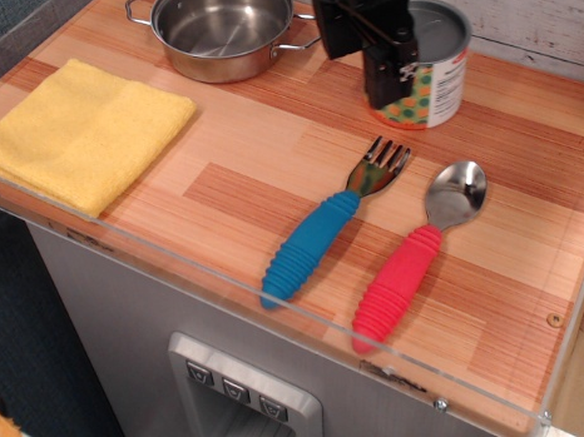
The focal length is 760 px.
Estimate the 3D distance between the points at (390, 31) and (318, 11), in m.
0.077
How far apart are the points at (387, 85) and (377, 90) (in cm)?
1.3
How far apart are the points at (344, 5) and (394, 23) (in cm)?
3.4
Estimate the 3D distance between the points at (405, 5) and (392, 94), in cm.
5.8
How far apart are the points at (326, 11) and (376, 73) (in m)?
0.066
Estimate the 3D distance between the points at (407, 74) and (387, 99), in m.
0.038
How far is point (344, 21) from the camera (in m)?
0.471
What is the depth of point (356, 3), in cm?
41.0
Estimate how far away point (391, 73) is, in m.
0.418
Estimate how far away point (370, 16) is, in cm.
40.7
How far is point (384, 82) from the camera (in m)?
0.420
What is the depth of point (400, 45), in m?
0.398
